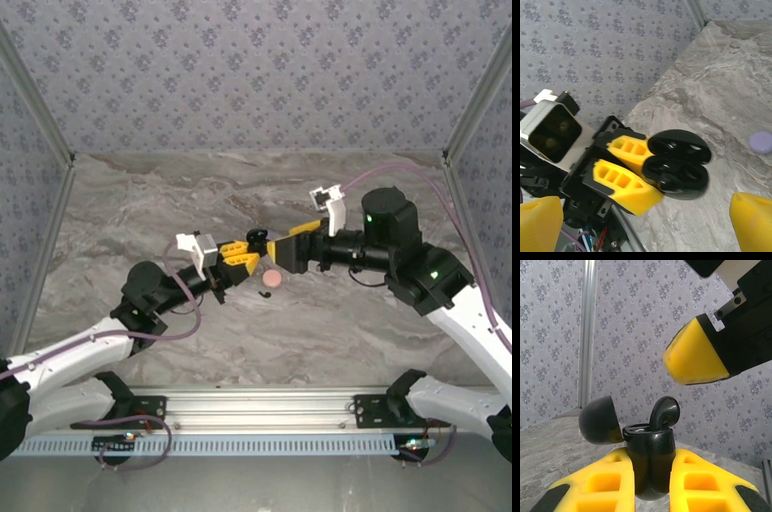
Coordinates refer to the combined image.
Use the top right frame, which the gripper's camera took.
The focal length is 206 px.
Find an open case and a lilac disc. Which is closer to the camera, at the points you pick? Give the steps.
Open case: pixel (677, 170), depth ≈ 13.8 cm
Lilac disc: pixel (763, 142), depth ≈ 41.4 cm
Comparison: 13.8 < 41.4
Answer: open case
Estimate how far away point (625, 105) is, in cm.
81.9
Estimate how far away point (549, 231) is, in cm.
8.3
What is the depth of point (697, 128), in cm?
54.8
